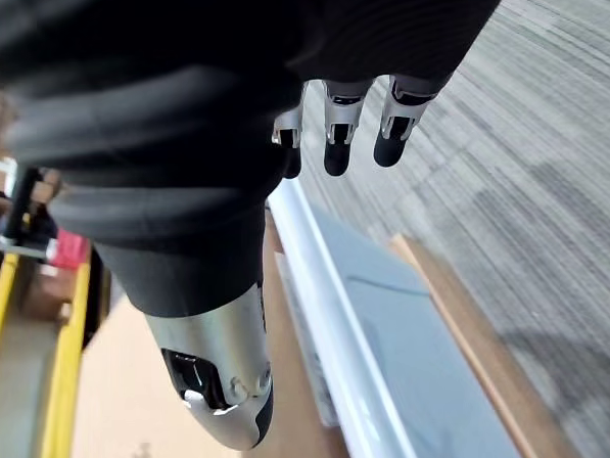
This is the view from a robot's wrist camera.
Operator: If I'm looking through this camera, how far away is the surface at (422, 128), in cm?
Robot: 78.5 cm
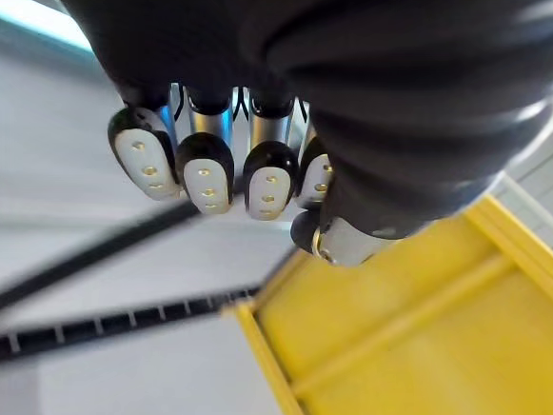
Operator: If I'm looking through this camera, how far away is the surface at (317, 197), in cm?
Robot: 11.3 cm
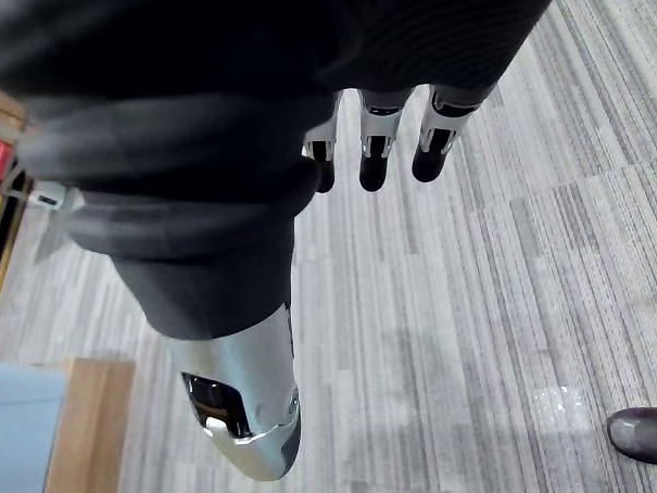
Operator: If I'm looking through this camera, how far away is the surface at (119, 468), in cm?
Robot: 101.8 cm
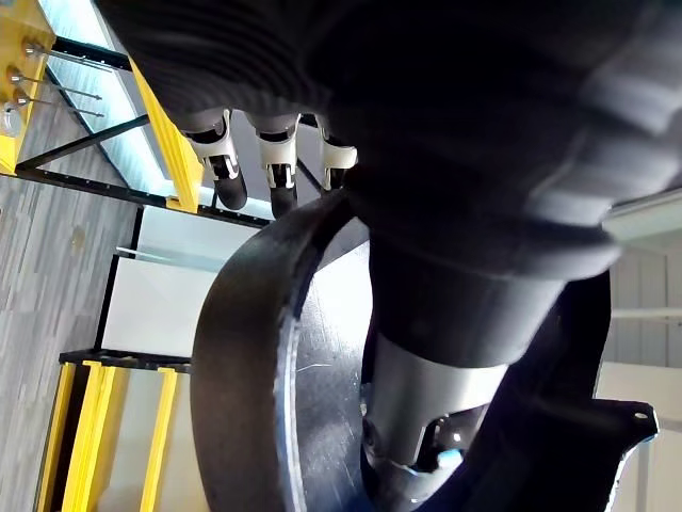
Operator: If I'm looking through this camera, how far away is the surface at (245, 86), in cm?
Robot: 7.4 cm
